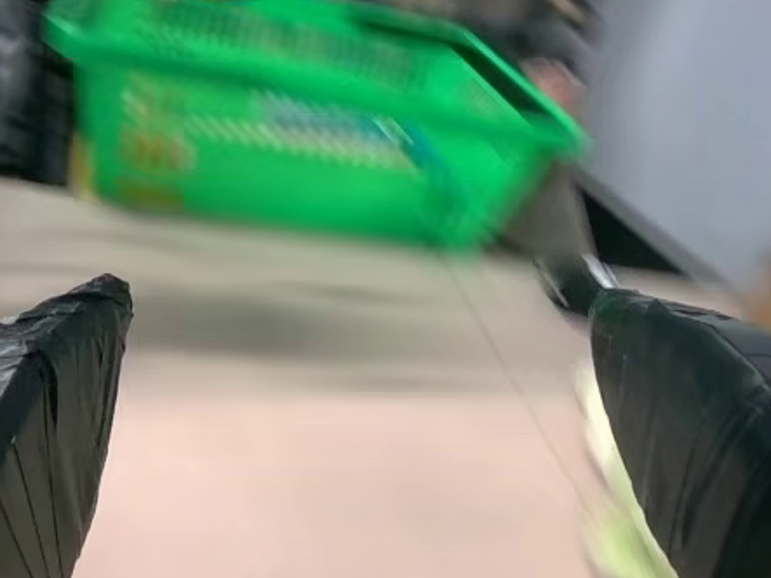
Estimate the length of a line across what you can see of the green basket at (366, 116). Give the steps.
Real size ≈ 38.0 cm
Edge pixels: (78, 78), (580, 145)
Apparent size = sqrt((580 - 78)^2 + (145 - 78)^2) = 506 px
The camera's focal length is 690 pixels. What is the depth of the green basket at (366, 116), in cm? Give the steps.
Distance = focal length * real size / apparent size = 690 * 38.0 / 506 = 51.8 cm
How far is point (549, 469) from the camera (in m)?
0.371
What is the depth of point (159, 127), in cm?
49.6
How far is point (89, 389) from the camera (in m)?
0.085
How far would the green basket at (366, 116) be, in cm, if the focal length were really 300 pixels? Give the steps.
Distance = focal length * real size / apparent size = 300 * 38.0 / 506 = 22.5 cm
